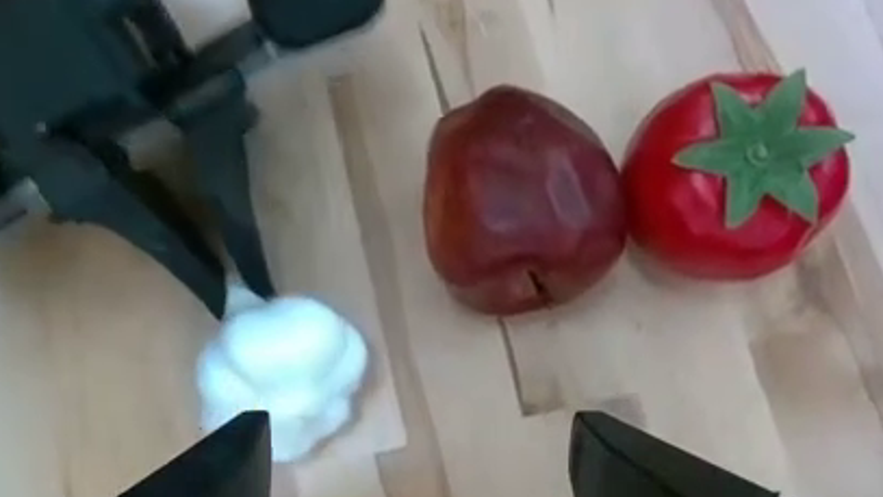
the apple at <521, 183> width - 6.2 centimetres
distance camera to the tomato at <734, 172> - 21.0 centimetres
